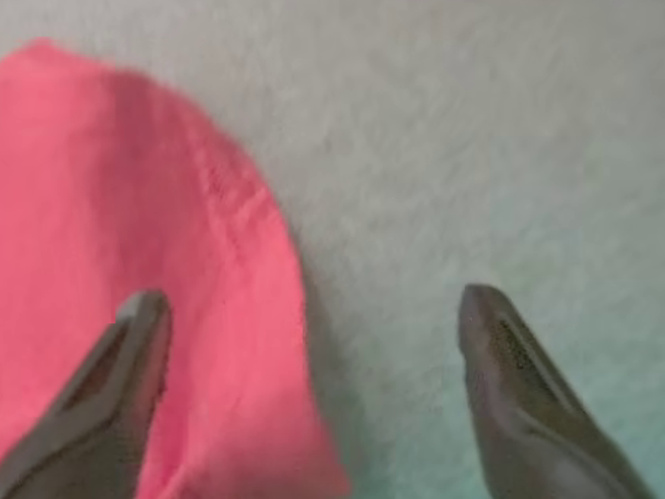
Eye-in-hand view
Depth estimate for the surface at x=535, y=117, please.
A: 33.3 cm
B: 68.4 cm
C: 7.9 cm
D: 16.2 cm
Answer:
D
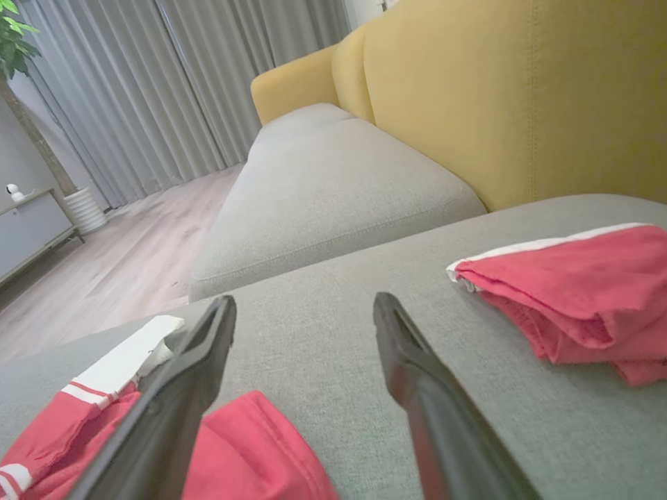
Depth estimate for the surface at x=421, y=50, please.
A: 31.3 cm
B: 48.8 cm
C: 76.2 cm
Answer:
C
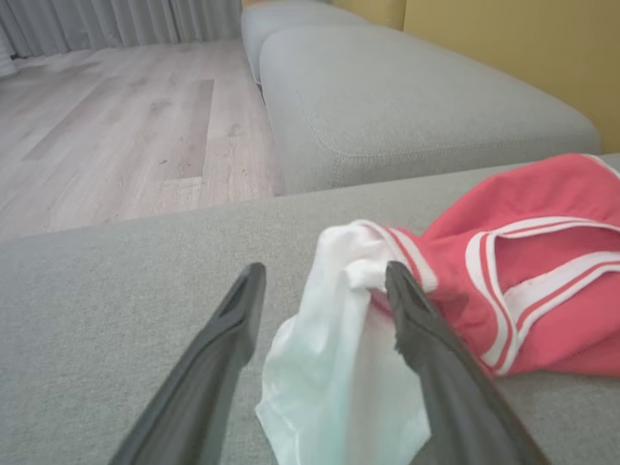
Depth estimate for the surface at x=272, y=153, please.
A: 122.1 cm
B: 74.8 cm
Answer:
A
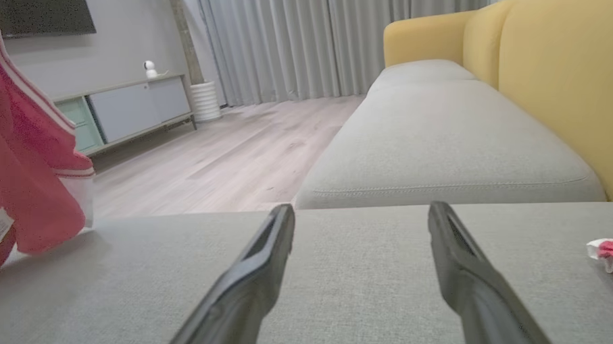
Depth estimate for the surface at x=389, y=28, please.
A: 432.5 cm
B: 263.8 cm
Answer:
B
